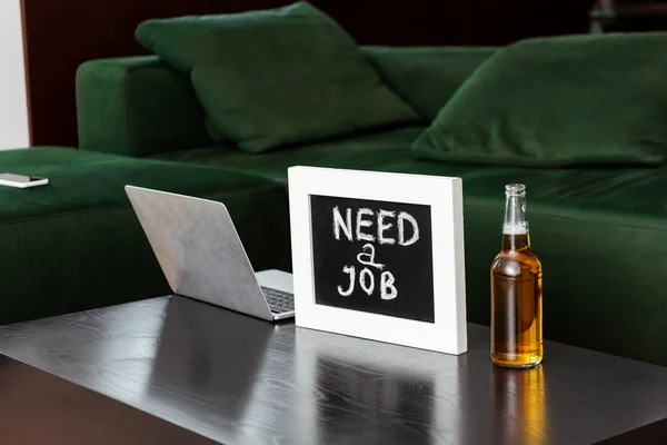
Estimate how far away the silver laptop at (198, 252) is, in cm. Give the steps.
Edge pixels: (125, 186), (293, 316)
Real size ≈ 31.8 cm
Size in the image = √((293 - 125)² + (316 - 186)²) = 212 px
Focal length ≈ 1760 px
Distance = focal length · real size / size in the image = 1760 · 31.8 / 212 = 264.0 cm
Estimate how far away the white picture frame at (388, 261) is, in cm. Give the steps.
Edge pixels: (377, 172), (377, 341)
Real size ≈ 23.1 cm
Size in the image = 341 - 172 = 169 px
Distance = focal length · real size / size in the image = 1760 · 23.1 / 169 = 240.6 cm
